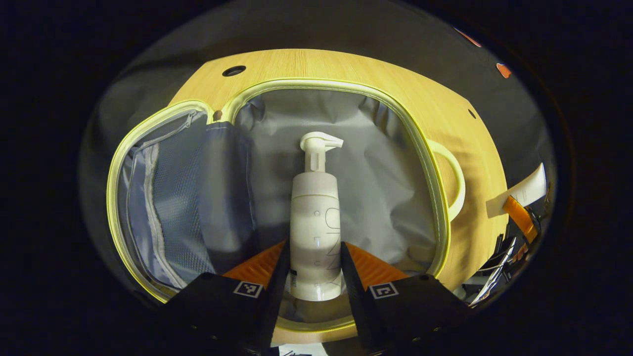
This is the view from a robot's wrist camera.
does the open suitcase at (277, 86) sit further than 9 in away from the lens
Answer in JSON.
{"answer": false}
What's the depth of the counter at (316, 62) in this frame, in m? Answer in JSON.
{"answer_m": 0.281}
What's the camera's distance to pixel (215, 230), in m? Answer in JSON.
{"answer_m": 0.102}
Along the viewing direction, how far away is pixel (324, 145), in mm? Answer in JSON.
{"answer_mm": 173}
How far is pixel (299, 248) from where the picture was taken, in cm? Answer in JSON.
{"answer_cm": 12.1}
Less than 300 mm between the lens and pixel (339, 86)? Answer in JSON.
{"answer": true}
